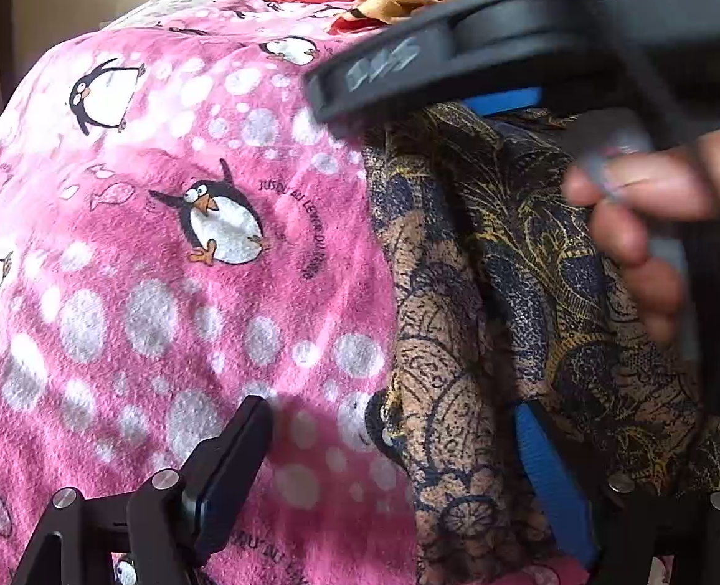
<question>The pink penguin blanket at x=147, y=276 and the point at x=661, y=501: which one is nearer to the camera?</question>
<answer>the point at x=661, y=501</answer>
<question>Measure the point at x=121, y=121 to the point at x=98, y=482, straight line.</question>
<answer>0.172 meters</answer>
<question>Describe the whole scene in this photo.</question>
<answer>A pink cloth printed with penguins and pale spots covers the left side, and a dark cloth with gold and tan patterns lies on the right. Black gripper jaws with blue pads come in from the bottom edge. At the upper right, a hand is near another black device that reaches across the view.</answer>
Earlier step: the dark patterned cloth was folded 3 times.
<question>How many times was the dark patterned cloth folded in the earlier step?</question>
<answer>3 times</answer>
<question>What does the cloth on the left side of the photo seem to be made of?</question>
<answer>It seems to be made of a soft, slightly fuzzy fabric.</answer>
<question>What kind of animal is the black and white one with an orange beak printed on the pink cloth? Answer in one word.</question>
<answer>Penguin</answer>
